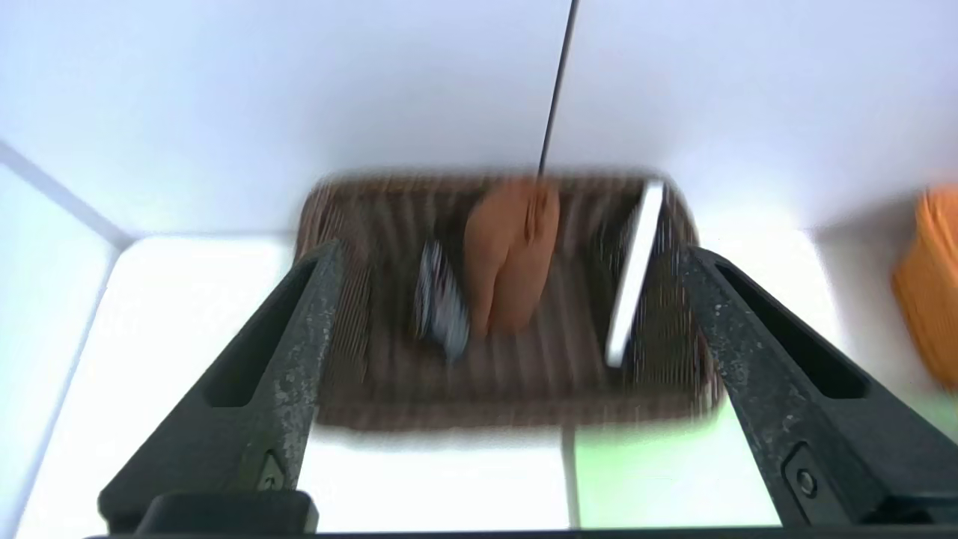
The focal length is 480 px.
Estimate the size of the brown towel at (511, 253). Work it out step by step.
Physical size ≈ 13.4 cm
Edges: (511, 182), (511, 332)
Size in the image = 332 − 182 = 150 px
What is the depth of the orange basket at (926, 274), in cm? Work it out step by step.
Physical size ≈ 15.4 cm
Edges: (925, 193), (925, 364)
Size in the image = 364 − 193 = 171 px
Depth = focal length × physical size ÷ size in the image = 480 × 15.4 ÷ 171 = 43.2 cm
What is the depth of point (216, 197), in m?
0.43
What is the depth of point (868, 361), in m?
0.43
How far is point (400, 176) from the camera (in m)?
0.40
